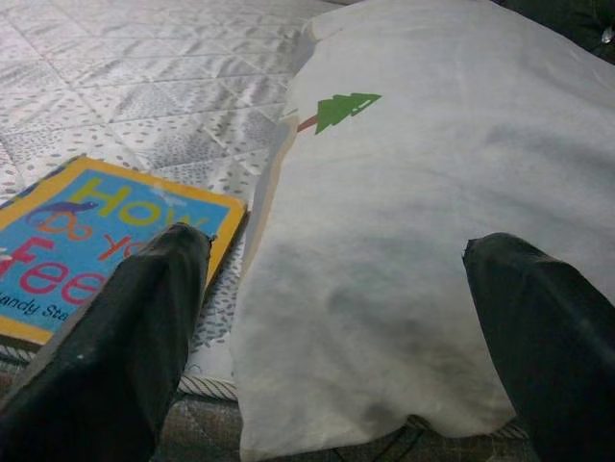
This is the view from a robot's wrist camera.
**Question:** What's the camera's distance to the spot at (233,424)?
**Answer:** Around 224 millimetres.

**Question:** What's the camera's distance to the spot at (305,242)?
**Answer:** Around 211 millimetres.

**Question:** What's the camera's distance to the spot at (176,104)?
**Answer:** Around 503 millimetres.

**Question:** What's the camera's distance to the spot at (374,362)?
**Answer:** Around 201 millimetres.

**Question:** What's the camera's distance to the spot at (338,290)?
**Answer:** Around 202 millimetres.

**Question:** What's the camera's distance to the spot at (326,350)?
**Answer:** Around 205 millimetres.

